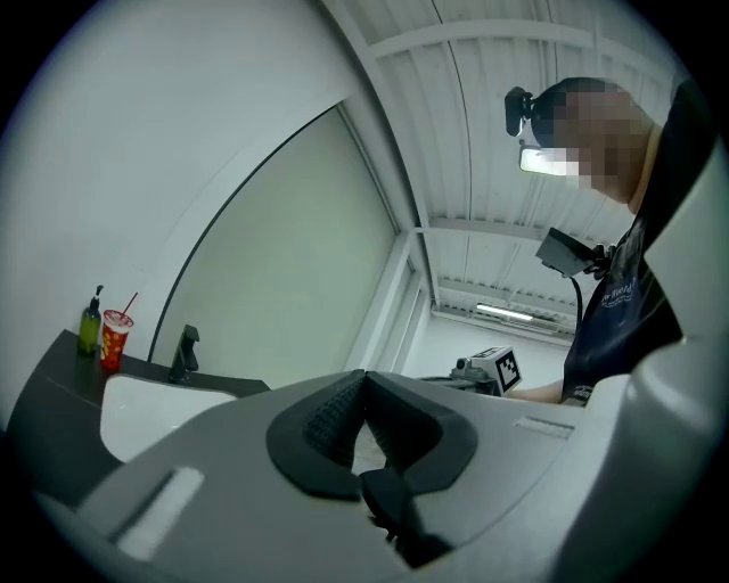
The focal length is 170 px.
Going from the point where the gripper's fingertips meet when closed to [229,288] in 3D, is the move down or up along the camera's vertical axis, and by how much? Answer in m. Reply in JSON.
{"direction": "up", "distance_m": 0.057}

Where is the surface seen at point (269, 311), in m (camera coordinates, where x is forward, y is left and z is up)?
(0.874, 0.510, -0.121)

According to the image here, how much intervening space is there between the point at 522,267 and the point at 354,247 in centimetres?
251.6

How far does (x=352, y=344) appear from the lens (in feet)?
5.501

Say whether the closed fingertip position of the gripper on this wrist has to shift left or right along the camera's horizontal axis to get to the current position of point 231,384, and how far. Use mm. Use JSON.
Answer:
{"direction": "left", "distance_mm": 524}

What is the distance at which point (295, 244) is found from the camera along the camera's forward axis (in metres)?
0.944

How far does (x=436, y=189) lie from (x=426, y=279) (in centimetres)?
183.8

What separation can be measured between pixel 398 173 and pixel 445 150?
0.495 meters

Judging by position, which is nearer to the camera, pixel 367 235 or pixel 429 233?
pixel 367 235

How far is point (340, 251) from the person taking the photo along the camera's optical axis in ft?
4.195

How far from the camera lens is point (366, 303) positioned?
5.772ft

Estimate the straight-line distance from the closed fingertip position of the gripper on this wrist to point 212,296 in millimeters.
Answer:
833

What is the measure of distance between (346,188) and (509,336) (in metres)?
4.671

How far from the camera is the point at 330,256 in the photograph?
121.3 centimetres

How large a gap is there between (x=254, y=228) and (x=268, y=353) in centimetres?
69.3

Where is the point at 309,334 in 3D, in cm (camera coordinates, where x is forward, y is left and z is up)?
(115.9, 37.3, -31.5)

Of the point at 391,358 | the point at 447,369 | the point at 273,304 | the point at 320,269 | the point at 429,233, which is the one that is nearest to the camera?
the point at 273,304

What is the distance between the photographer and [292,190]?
84.5cm

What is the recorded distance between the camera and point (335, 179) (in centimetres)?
108.5

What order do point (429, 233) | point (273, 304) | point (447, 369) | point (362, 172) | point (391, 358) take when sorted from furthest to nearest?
point (447, 369) → point (391, 358) → point (429, 233) → point (362, 172) → point (273, 304)

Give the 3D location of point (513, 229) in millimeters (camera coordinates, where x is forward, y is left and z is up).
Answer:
(1517, -1696, 677)

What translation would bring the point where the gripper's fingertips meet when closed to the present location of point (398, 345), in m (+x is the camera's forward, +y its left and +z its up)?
(2.356, -0.522, -0.785)

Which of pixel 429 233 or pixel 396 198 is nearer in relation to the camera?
pixel 396 198

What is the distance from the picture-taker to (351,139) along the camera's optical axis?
1112 millimetres

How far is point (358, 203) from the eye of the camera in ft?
4.425

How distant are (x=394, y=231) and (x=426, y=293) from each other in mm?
1957

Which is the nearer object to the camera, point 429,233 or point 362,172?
point 362,172
